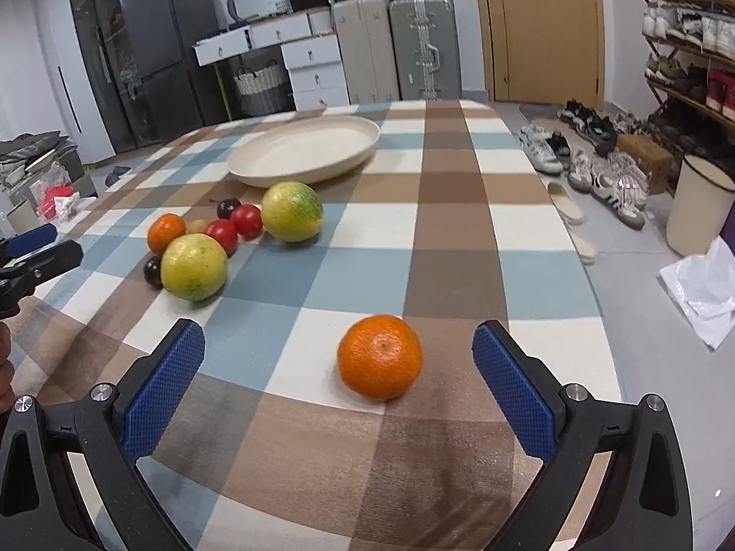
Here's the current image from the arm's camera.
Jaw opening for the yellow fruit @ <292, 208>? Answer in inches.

About 2.3 in.

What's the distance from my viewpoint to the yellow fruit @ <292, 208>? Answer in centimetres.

About 29.3 cm.

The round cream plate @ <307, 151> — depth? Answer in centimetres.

About 50.4 cm.

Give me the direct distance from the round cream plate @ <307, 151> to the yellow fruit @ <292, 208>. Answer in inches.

About 9.3 in.

